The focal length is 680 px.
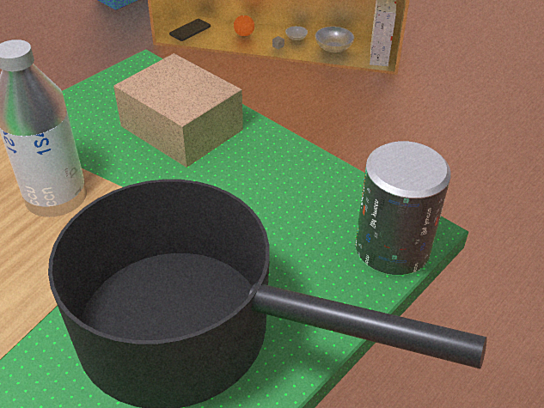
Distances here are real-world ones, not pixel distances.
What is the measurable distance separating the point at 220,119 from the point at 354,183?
0.16m

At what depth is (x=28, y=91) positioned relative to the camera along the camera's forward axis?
1.968 feet

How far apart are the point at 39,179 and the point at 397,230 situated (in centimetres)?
34.1

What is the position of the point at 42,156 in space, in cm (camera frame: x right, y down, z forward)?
(-21.3, -4.4, 63.6)

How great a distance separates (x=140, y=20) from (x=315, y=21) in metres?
0.63

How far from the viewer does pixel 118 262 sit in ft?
2.06

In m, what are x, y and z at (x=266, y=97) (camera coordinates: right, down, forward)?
(-0.016, -0.335, 2.125)

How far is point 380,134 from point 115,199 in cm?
150.0

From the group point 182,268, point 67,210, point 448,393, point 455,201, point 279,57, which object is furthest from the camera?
point 279,57

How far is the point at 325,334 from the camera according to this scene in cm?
59.1

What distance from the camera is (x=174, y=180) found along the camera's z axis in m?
0.59

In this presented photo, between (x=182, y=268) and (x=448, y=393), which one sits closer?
(x=182, y=268)

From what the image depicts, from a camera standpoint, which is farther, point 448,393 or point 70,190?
point 448,393

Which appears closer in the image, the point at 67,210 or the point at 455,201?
the point at 67,210

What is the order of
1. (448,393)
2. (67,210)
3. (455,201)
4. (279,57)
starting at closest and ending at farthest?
(67,210), (448,393), (455,201), (279,57)

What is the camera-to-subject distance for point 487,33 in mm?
2424

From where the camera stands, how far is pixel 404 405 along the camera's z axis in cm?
136.8

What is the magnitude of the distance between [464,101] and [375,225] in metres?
1.64

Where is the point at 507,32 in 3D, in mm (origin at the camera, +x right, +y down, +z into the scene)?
(858, -626, 2435)

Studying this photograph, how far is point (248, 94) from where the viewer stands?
7.012 ft

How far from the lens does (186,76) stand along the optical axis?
30.37 inches

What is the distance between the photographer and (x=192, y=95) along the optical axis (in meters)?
0.74

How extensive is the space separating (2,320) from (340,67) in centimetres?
180.5
